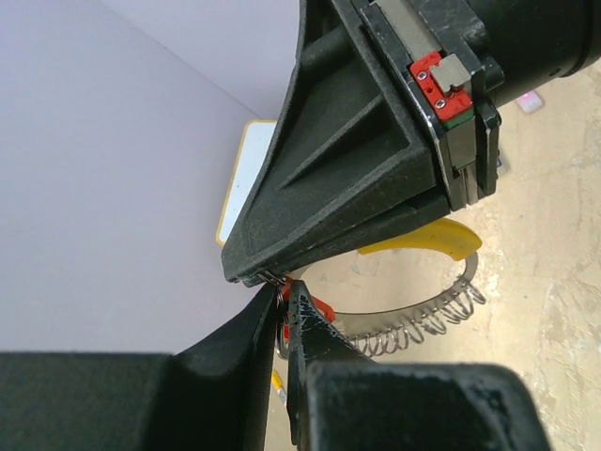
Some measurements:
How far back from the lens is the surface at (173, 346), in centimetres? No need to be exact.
64
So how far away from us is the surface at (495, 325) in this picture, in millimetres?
451
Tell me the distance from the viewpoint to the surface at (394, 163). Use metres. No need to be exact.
0.10
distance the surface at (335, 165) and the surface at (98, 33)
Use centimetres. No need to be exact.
72
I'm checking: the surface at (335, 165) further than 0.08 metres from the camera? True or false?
true
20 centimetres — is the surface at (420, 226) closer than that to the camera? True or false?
true
